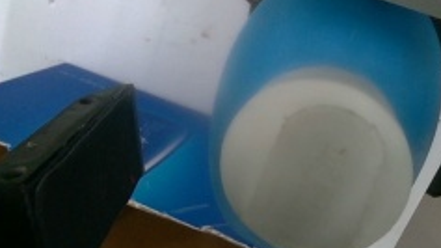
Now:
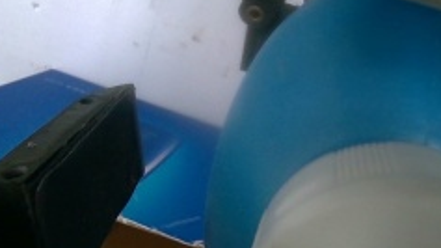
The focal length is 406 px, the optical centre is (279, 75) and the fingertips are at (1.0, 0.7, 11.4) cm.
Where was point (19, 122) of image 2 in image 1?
[35, 111]
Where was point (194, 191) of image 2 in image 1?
[203, 179]
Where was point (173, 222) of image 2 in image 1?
[183, 208]
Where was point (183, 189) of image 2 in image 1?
[192, 177]
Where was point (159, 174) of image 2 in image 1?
[169, 162]
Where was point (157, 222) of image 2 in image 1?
[168, 208]
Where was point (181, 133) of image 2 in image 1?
[189, 125]
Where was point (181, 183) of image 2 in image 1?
[190, 172]
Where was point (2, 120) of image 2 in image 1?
[20, 109]
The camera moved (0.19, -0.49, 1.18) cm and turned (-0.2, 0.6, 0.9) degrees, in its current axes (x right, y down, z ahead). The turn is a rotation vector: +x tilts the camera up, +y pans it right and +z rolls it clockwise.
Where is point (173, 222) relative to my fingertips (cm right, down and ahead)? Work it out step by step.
Match in image 1: (183, 208)
Lens distortion: small
Without the rotation = (183, 208) rotated by (0.2, -0.6, -0.9) degrees = (181, 208)
Shift in y = 208 - 222 = -14 px
Pixels from centre = 208 - 75 = 133 px
Depth = (focal length * move down - pixels from centre * move ahead) / shift = (406 * (-0.49) - 133 * 1.18) / (-14) = (-198.94 - 156.94) / (-14) = -355.88 / (-14) = 25.4 cm
Right of the camera = (x - centre x) * depth / focal length = (173 - 279) * 25.4 / 406 = -6.6 cm
Down from the camera = (y - centre y) * depth / focal length = (222 - 75) * 25.4 / 406 = 9.2 cm
Offset = (right, down, depth) - fingertips = (-6.6, 9.2, 25.4) - (1.0, 0.7, 11.4) = (-7.6, 8.5, 14.0) cm
Between the fingers? no
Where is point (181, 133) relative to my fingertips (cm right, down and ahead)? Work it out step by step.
Match in image 1: (189, 125)
Lens distortion: small
Without the rotation = (189, 125) rotated by (0.2, -0.6, -0.9) degrees = (185, 125)
Shift in y = 125 - 133 = -8 px, too small to triangulate
Depth by eye ~ 35.6 cm
Right of the camera = (x - centre x) * depth / focal length = (181 - 279) * 35.6 / 406 = -8.6 cm
Down from the camera = (y - centre y) * depth / focal length = (133 - 75) * 35.6 / 406 = 5.1 cm
Offset = (right, down, depth) - fingertips = (-8.6, 5.1, 35.6) - (1.0, 0.7, 11.4) = (-9.6, 4.4, 24.2) cm
Between the fingers? no
